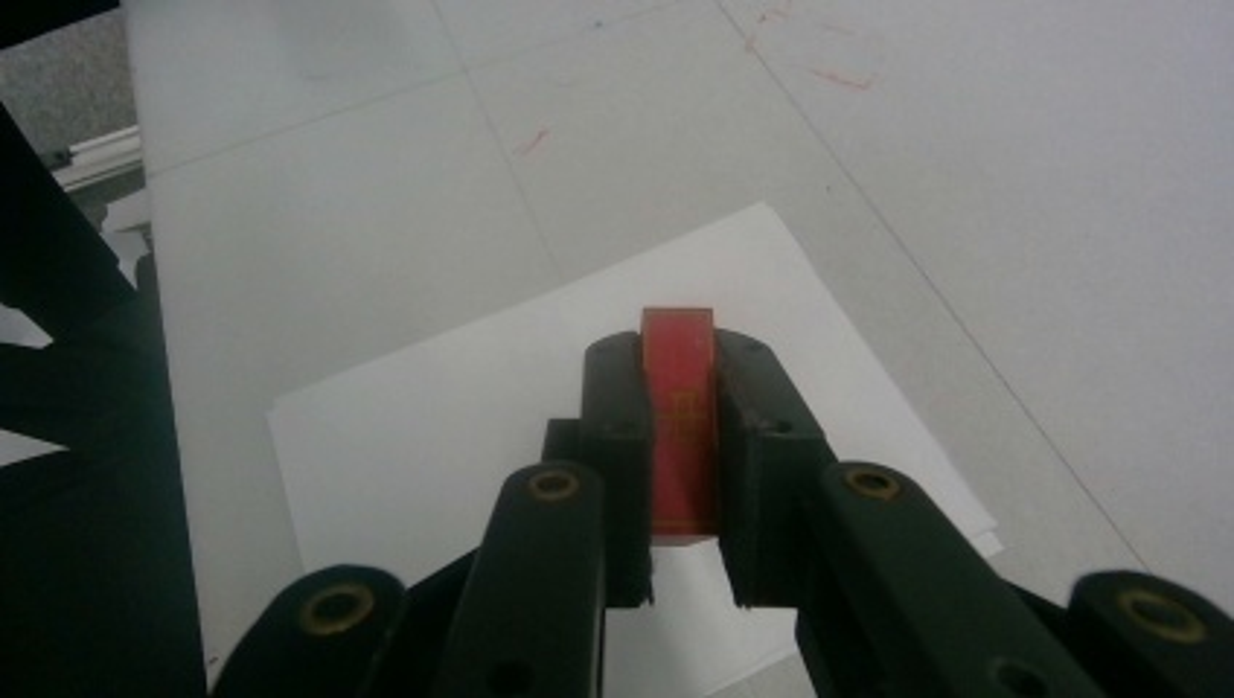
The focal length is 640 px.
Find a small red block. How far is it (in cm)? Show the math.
Position in the image: (676, 423)
Opposite edges: (677, 308), (684, 538)
Size in the image = √((684 − 677)² + (538 − 308)²) = 230 px
Actual size ≈ 3.5 cm
Depth = focal length × actual size ÷ size in the image = 640 × 3.5 ÷ 230 = 9.7 cm
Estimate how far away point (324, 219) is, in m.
0.188
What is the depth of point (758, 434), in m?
0.075
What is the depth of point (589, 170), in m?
0.193
